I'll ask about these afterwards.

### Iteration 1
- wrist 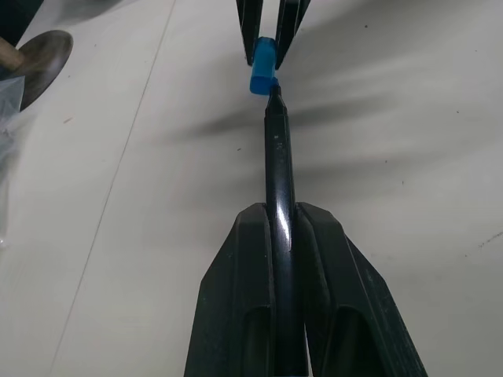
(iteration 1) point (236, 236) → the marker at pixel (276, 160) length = 4cm.
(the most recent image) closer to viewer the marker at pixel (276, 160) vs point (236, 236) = Point (236, 236).

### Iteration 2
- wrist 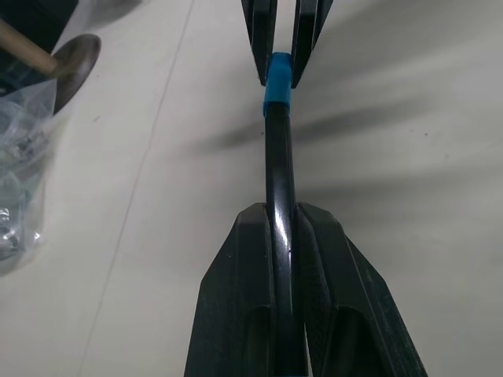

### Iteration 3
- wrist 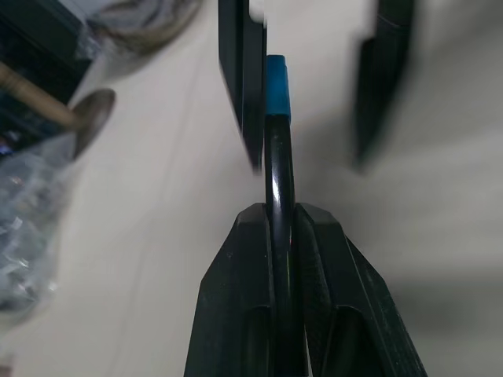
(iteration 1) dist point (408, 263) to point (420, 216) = 2cm.
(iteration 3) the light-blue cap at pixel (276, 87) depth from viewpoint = 12cm.
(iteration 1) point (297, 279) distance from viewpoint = 8cm.
